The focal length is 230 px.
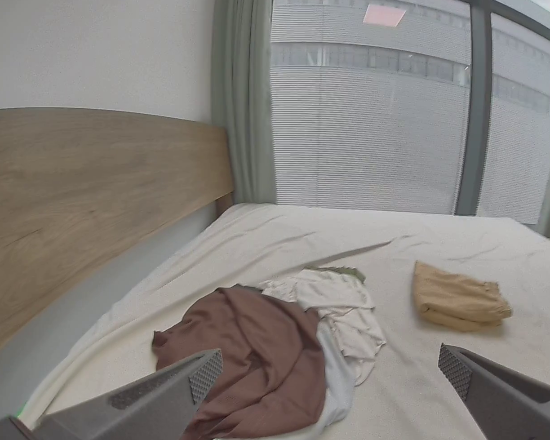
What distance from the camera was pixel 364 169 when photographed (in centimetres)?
142.4

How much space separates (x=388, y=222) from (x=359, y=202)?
0.398 metres

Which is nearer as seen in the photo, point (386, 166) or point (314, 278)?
point (314, 278)

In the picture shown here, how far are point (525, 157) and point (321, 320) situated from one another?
1.919 metres

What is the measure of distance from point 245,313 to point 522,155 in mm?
2012

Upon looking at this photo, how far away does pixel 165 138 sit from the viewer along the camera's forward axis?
0.838 metres

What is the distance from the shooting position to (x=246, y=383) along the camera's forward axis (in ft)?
0.980

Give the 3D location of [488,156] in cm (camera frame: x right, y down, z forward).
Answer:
(141.1, -47.1, 113.0)

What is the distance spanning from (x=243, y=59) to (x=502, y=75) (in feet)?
5.576

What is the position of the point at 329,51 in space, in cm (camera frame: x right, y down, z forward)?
(29.5, -107.5, 126.3)

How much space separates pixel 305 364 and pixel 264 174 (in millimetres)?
1202

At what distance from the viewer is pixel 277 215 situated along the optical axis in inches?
48.29

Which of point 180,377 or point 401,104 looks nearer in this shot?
point 180,377

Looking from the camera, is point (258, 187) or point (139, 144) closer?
point (139, 144)

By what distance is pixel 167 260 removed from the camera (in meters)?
0.768

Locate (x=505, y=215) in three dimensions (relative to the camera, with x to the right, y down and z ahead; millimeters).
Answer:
(1681, -67, 1189)

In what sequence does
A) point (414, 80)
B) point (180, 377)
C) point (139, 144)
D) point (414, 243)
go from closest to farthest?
point (180, 377) → point (139, 144) → point (414, 243) → point (414, 80)

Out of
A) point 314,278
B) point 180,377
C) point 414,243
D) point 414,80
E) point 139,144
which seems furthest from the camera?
point 414,80

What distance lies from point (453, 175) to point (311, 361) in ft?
5.362

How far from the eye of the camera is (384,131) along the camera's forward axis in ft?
4.401

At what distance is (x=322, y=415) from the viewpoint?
249mm

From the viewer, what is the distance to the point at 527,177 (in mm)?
1071

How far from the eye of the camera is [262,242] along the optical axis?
897mm
